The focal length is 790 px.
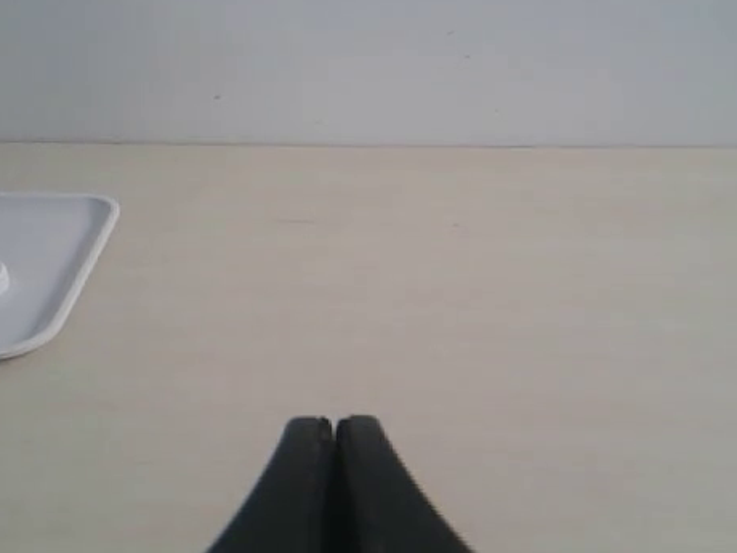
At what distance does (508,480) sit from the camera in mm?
366

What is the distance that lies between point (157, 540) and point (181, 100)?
453 millimetres

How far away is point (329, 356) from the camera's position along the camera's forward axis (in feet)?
1.428

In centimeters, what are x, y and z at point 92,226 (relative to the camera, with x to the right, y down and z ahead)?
(-19.4, -3.5, 54.6)

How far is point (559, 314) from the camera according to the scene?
0.478 meters

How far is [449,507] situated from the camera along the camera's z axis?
1.149ft

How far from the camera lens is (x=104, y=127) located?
2.300 feet

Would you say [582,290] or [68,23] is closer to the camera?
[582,290]

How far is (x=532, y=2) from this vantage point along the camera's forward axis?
2.088ft

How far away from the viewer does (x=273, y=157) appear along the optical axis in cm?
66.5

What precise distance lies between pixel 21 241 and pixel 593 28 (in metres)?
0.468

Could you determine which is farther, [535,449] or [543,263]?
[543,263]

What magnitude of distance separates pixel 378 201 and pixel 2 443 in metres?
0.325

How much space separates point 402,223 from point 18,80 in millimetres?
372

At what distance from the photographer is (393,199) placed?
0.604 meters

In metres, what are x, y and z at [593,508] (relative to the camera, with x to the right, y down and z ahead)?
(0.098, 0.101, 0.355)

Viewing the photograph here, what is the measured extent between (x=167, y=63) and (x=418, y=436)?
432 millimetres

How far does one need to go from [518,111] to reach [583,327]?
280 mm

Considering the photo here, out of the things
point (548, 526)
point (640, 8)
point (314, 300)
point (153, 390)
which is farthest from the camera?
point (640, 8)

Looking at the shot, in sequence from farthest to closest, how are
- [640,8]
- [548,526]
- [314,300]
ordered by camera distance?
1. [640,8]
2. [314,300]
3. [548,526]

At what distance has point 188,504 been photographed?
34.4 centimetres

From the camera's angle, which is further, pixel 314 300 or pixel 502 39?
pixel 502 39

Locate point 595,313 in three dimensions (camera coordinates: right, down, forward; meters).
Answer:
(0.135, 0.022, 0.481)
